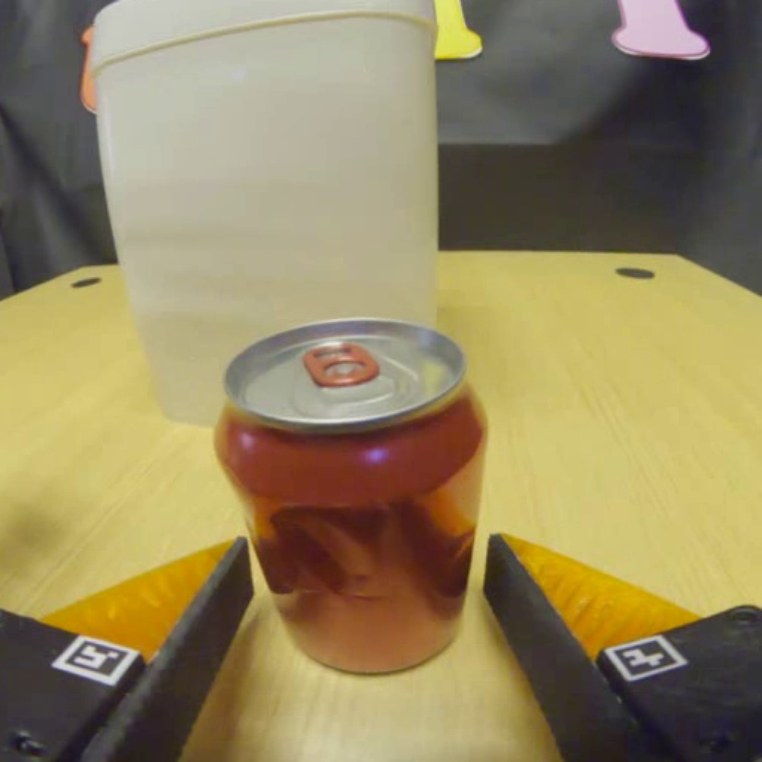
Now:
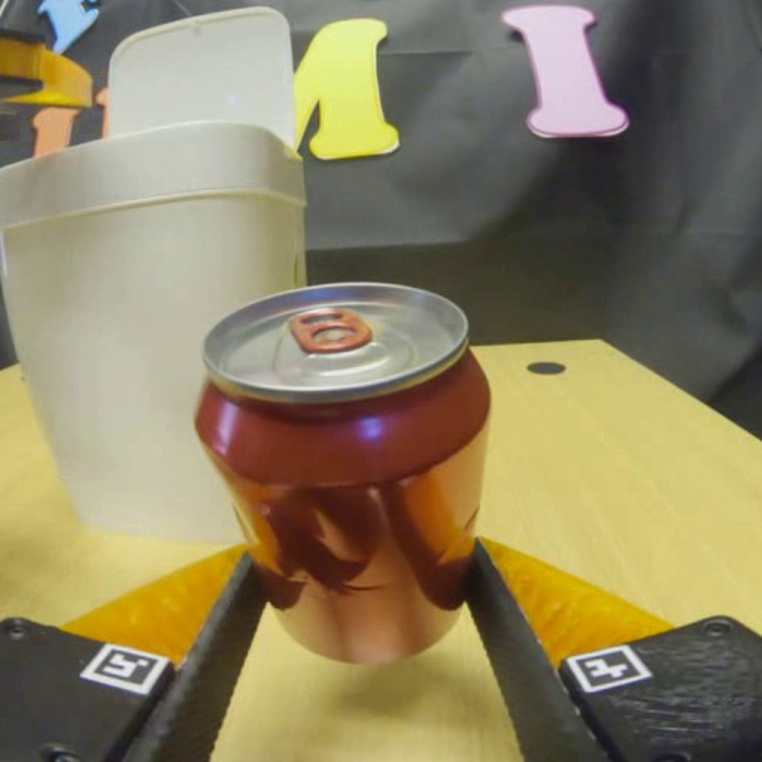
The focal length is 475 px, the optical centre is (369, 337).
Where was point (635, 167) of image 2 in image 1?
[713, 95]
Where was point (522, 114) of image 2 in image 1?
[607, 31]
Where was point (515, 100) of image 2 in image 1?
[598, 19]
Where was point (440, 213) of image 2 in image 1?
[526, 117]
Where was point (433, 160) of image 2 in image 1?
[516, 67]
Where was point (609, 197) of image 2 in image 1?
[689, 119]
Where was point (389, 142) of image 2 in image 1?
[473, 47]
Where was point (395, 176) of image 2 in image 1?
[479, 79]
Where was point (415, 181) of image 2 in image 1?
[499, 85]
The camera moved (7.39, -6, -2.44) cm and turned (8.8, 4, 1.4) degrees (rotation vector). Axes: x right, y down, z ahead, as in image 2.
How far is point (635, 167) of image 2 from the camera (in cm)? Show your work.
Match in image 1: (713, 95)
Lens distortion: too large to triangulate
Depth: about 61.1 cm
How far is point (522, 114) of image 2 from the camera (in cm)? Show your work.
Match in image 1: (607, 31)
Lens distortion: too large to triangulate
Depth: about 63.1 cm
